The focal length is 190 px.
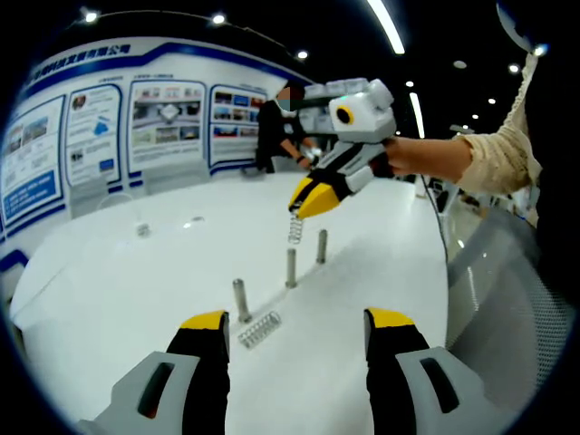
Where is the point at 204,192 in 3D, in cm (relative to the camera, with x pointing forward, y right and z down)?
(82.7, -41.1, -13.7)

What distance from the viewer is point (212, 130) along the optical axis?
6.603ft

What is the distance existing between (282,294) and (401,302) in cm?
16.8

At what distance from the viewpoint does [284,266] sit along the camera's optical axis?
308 millimetres

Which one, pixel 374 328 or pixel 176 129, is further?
pixel 176 129

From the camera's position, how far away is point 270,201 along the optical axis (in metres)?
0.68

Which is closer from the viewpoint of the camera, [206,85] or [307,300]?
[307,300]

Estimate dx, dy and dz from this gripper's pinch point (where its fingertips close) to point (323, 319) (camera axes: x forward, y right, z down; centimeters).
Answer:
(8.9, 3.3, 5.6)

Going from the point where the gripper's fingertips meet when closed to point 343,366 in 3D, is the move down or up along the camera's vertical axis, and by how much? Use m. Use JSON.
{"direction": "down", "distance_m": 0.081}

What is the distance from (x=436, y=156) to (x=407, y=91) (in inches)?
195.89

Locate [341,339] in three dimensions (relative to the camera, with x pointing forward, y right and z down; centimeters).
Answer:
(17.5, 5.2, 12.6)

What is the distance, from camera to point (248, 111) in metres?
2.30

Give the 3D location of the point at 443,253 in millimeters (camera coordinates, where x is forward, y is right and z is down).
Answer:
(334, 342, 71)

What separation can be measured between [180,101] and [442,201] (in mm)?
2606

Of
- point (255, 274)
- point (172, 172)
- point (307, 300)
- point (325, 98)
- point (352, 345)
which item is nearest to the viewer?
point (352, 345)

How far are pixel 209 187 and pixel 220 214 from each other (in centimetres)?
50.2

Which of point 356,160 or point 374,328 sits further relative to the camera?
point 356,160

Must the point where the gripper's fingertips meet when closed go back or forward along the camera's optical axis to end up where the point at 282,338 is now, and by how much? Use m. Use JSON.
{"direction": "forward", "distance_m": 0.062}

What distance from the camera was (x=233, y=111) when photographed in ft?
6.96

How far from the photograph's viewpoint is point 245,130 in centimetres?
236.7

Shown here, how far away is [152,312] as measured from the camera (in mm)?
181

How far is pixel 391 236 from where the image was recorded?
0.42 m

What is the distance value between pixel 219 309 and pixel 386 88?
0.34m

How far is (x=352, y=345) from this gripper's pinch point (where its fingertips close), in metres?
0.11

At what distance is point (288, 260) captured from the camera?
24.5cm

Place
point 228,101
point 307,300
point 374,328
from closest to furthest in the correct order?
point 374,328 → point 307,300 → point 228,101

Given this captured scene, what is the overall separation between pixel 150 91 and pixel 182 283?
218.0 centimetres
